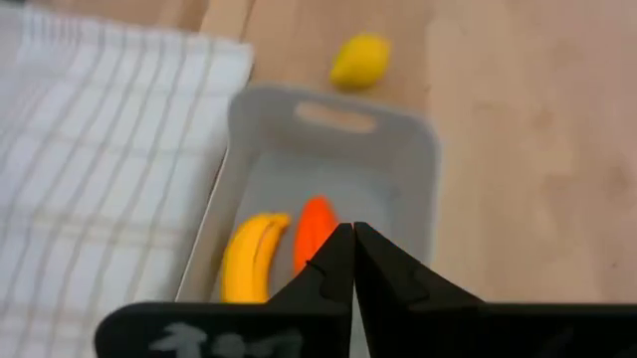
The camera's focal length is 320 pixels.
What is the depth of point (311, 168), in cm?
28.3
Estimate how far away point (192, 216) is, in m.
0.245
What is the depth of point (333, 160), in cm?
28.4
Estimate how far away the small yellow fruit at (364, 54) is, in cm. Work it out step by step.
Real size: about 5.0 cm
Endpoints: (352, 88), (371, 35)
Apparent size = sqrt((371 - 352)^2 + (88 - 35)^2) = 56 px
Distance = focal length * real size / apparent size = 320 * 5.0 / 56 = 28.6 cm
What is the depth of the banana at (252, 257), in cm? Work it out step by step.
Real size: about 3.3 cm
Endpoints: (226, 250), (270, 262)
Apparent size = sqrt((270 - 226)^2 + (262 - 250)^2) = 46 px
Distance = focal length * real size / apparent size = 320 * 3.3 / 46 = 23.0 cm
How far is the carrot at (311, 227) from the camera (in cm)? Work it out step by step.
Real size: about 4.9 cm
Endpoints: (293, 256), (328, 203)
Apparent size = sqrt((328 - 293)^2 + (256 - 203)^2) = 64 px
Distance = focal length * real size / apparent size = 320 * 4.9 / 64 = 24.5 cm
